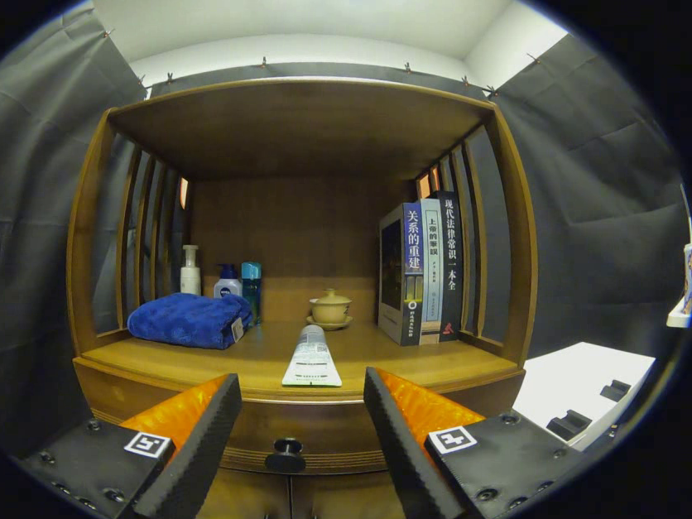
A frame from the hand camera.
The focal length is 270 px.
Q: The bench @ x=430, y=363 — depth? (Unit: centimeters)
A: 32.0 centimetres.
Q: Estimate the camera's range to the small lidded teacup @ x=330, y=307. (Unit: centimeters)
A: 53.4 centimetres.
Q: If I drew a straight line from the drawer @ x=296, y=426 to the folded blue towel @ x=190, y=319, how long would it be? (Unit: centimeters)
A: 23.6 centimetres.
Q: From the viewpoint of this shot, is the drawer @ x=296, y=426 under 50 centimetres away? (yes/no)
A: Yes.
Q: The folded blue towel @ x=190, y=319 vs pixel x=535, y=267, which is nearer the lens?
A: Pixel x=535, y=267.
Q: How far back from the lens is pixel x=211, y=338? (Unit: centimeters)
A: 33.6 centimetres.
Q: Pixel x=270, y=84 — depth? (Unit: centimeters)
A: 29.1 centimetres.
